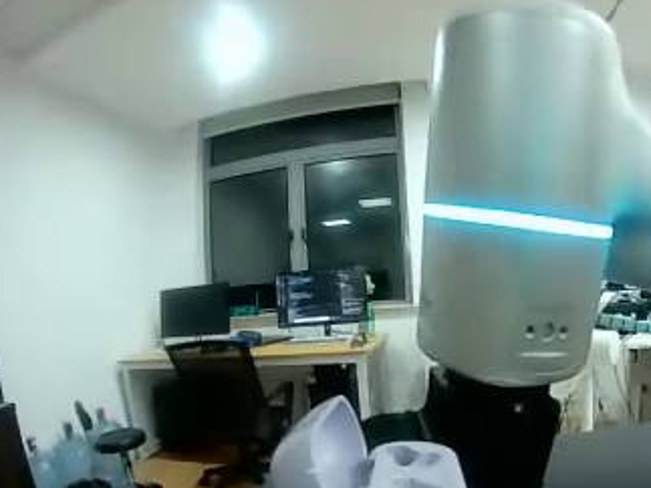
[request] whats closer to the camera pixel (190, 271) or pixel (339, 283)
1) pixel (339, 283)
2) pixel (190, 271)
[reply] 1)
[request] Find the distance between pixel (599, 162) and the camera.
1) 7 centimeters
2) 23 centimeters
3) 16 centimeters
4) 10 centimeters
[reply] 3)
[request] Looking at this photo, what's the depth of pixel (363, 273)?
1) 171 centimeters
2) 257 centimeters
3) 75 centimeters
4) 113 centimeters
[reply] 2)
